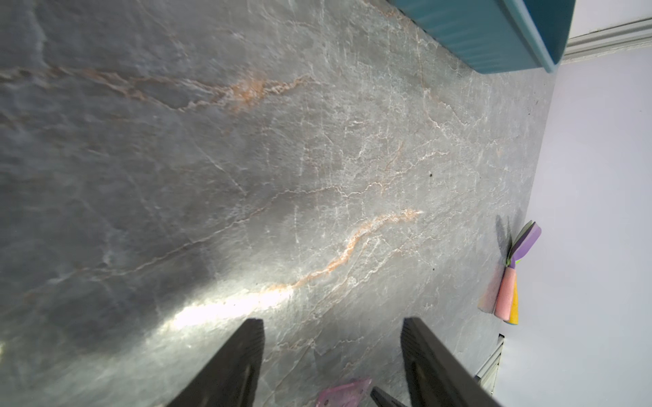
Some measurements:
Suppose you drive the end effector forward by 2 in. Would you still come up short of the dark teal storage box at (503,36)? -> yes
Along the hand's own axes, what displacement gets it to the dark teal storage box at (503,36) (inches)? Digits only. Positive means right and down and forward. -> [4.9, -4.4, 5.2]
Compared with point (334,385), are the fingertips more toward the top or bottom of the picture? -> top
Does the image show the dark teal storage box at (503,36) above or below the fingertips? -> above
